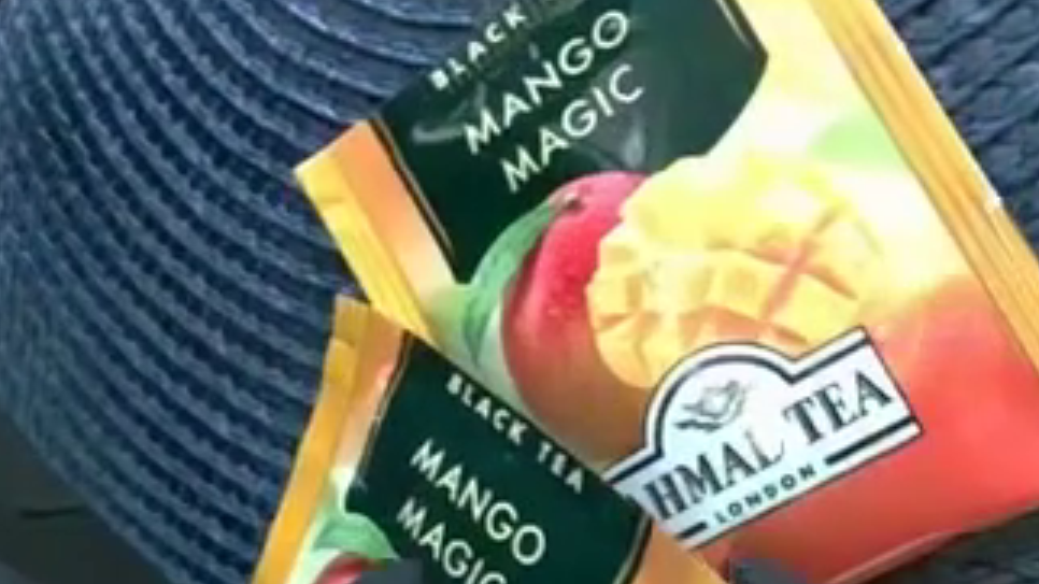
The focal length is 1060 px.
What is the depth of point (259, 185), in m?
0.149
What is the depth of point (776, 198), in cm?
11.1
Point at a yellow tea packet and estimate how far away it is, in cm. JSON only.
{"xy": [666, 211], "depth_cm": 11.7}
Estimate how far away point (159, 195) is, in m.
0.159
